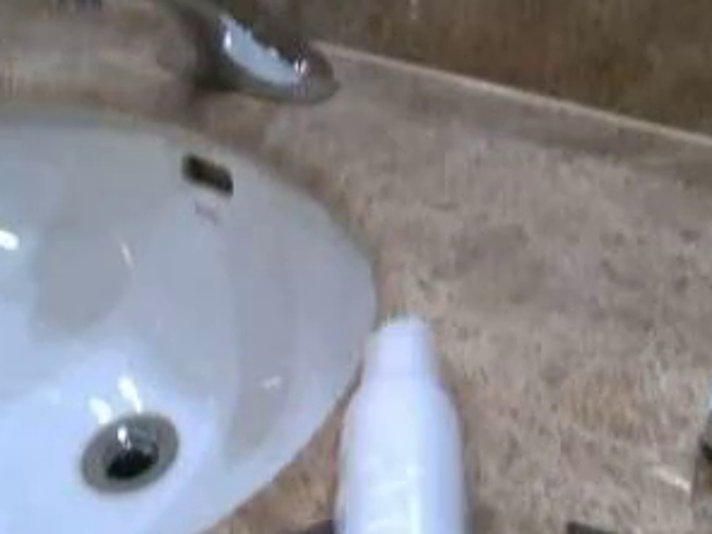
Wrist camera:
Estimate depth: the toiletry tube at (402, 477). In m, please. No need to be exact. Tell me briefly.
0.21 metres, roughly.
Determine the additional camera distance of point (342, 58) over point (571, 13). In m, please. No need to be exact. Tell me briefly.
Roughly 0.10 metres.
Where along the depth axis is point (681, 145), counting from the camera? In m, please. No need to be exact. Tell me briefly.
The depth is 0.44 metres.
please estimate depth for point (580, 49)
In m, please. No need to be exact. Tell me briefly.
Its depth is about 0.47 metres.
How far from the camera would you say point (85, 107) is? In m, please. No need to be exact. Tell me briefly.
The depth is 0.54 metres.
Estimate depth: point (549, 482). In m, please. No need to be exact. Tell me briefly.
Close to 0.25 metres.
